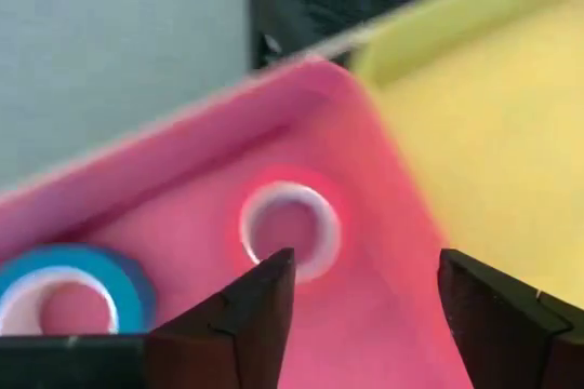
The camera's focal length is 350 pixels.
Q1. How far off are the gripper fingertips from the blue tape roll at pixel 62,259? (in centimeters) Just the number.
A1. 11.7

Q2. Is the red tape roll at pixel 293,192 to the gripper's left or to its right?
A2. left

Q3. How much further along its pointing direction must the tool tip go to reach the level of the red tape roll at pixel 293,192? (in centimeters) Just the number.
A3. 5.6

